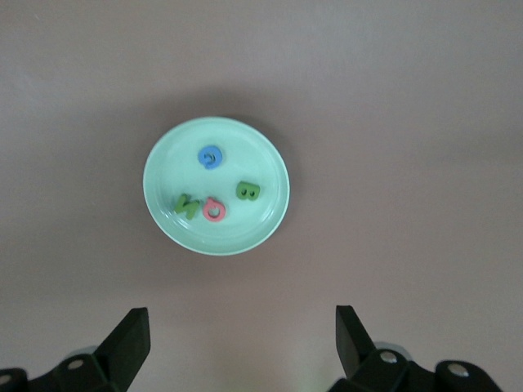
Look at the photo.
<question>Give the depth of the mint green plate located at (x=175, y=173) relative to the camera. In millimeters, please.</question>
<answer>about 441 millimeters</answer>
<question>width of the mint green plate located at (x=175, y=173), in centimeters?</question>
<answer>about 19.6 centimeters</answer>
